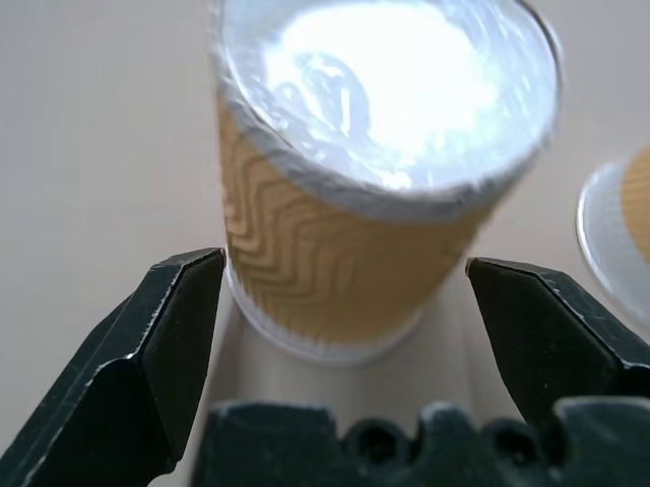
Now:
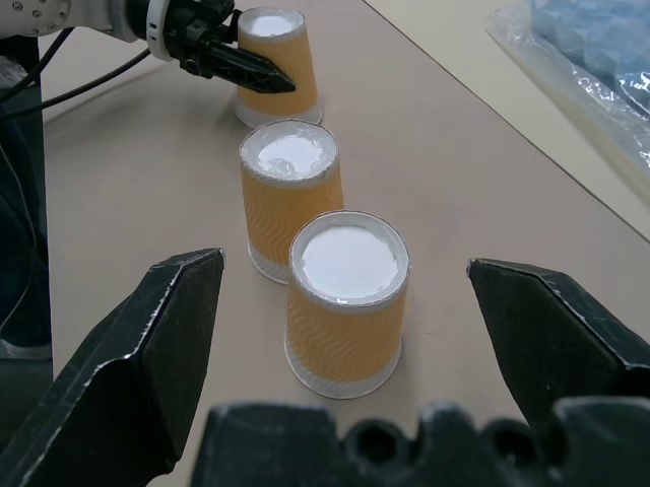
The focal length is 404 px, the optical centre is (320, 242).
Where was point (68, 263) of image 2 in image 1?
out of view
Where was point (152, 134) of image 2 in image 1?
out of view
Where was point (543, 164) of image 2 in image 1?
out of view
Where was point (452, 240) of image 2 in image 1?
out of view
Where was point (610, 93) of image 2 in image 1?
out of view
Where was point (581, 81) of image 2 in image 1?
out of view
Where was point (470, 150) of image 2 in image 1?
out of view
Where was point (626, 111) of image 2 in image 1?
out of view
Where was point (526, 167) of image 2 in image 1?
out of view
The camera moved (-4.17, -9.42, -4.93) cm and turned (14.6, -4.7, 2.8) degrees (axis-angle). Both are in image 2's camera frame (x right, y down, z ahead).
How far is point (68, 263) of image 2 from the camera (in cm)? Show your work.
Match in image 1: out of view, so can't triangulate
Depth: about 26.9 cm
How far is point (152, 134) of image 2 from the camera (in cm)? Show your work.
Match in image 1: out of view, so can't triangulate
Depth: about 35.0 cm
